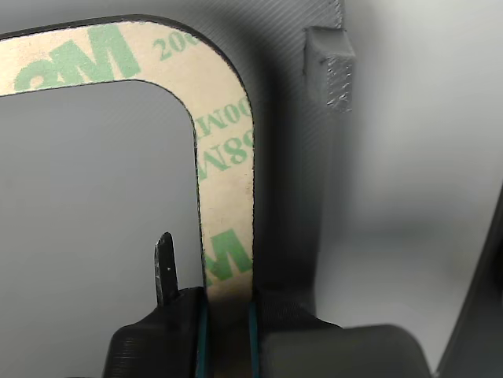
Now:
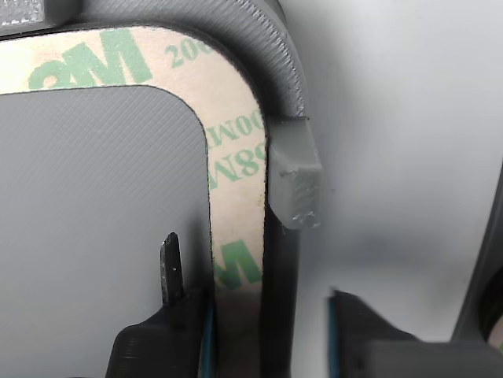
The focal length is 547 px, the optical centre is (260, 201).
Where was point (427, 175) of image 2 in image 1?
[452, 120]
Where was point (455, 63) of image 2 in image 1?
[478, 17]
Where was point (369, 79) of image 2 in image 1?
[400, 24]
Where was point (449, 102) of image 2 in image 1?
[472, 53]
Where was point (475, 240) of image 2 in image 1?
[495, 191]
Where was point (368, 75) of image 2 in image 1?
[399, 21]
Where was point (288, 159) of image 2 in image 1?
[328, 48]
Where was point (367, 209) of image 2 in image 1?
[395, 148]
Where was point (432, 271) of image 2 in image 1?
[454, 218]
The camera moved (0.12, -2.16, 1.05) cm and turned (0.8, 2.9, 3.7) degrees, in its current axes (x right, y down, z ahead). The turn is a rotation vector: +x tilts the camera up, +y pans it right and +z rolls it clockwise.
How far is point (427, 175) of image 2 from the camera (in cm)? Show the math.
Match in image 1: (452, 120)
Lens distortion: too large to triangulate
Depth by eye: about 17.4 cm
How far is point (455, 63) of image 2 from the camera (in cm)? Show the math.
Match in image 1: (478, 17)
Lens distortion: too large to triangulate
Depth by eye: about 15.3 cm
